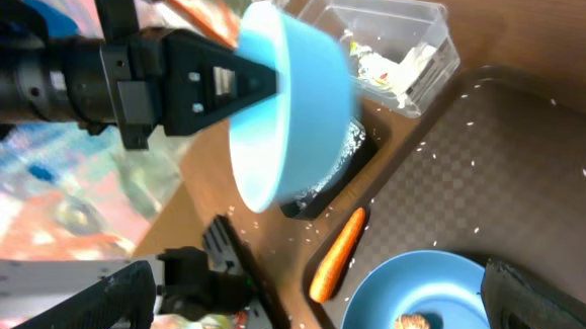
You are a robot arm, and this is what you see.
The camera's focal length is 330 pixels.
**Cutting a taut straight cable from the camera to each object, which object, the carrot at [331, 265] or the light blue cup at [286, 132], gets the shorter cable?
[A] the carrot
[B] the light blue cup**
B

**To bring the camera into contact with one of the carrot or the light blue cup, which needs less travel?
[A] the carrot
[B] the light blue cup**
B

**With y measured upward from the image's bottom edge, is the y of the light blue cup greater than the y of the carrot?
[A] yes
[B] no**
A

